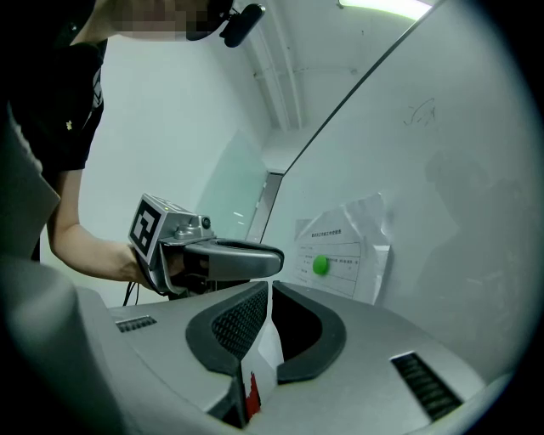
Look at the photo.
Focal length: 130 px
**Compared to point <343, 115>, how much farther from the lens is point <308, 137>?
a) 1.9 meters
b) 2.9 meters**
a) 1.9 meters

**If you measured from the camera, how much farther would point <227, 175> be than point <303, 182>?
a) 1.1 meters
b) 0.3 meters
c) 0.6 meters
d) 2.0 meters**
a) 1.1 meters

**Of point <263, 142> and point <189, 246>, which sits deeper in the scene?
a) point <189, 246>
b) point <263, 142>**
b) point <263, 142>

**Give the depth of point <263, 185> relative to the camera.
a) 4.3 meters
b) 2.1 meters**
b) 2.1 meters

